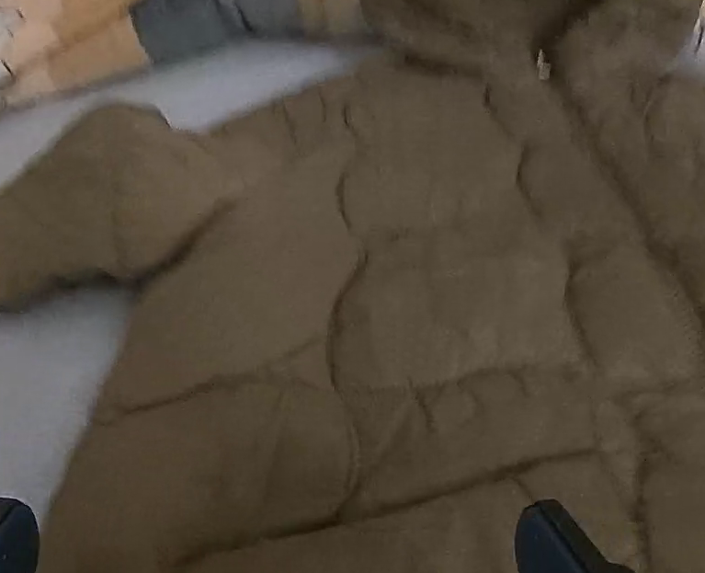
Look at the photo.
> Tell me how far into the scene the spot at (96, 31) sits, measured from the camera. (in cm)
52.3
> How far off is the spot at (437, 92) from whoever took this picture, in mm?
383
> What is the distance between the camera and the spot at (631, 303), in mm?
224
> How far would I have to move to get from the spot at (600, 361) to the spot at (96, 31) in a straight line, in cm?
57.2
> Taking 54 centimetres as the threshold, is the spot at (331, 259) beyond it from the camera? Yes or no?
No.
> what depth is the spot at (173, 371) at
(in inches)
8.5
